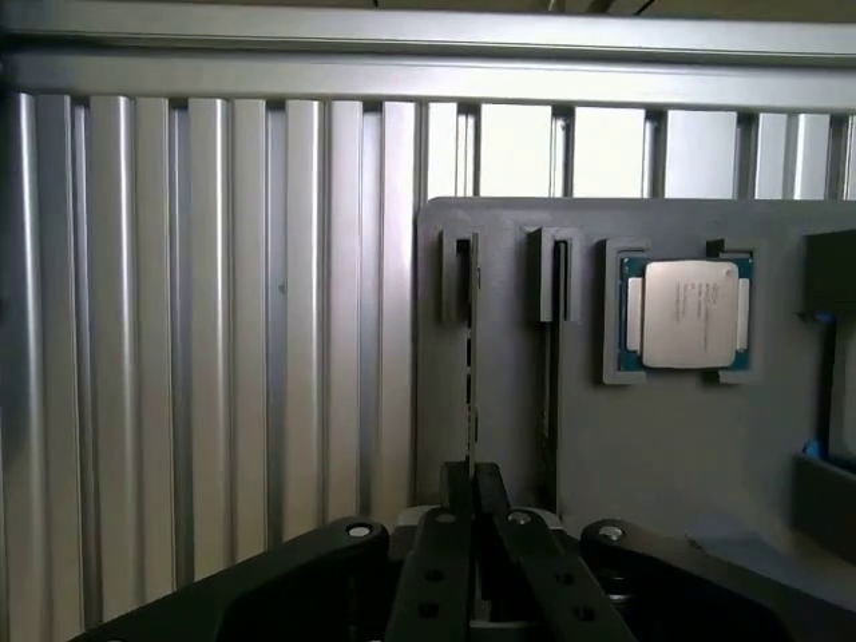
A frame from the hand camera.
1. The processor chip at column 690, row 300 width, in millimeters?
About 38 millimeters, judging by the image.
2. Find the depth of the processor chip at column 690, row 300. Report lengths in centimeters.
The camera is 20.3 centimeters from the processor chip at column 690, row 300.
